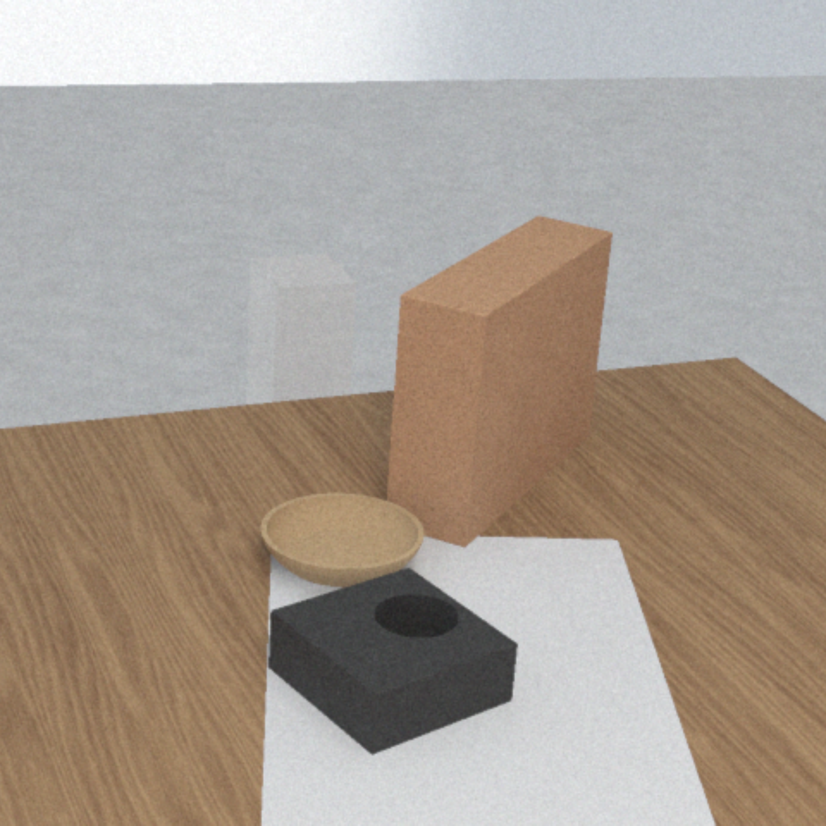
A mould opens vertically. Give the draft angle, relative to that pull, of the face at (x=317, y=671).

~0 deg

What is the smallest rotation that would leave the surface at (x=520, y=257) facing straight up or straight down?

~0 deg

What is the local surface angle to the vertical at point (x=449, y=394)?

~0 deg

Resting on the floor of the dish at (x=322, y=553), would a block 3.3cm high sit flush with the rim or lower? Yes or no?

no

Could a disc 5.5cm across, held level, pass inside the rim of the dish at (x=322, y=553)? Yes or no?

yes

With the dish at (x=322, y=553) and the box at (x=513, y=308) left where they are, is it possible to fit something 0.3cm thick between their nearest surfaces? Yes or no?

yes

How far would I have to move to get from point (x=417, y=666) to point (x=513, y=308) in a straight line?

~25.5cm

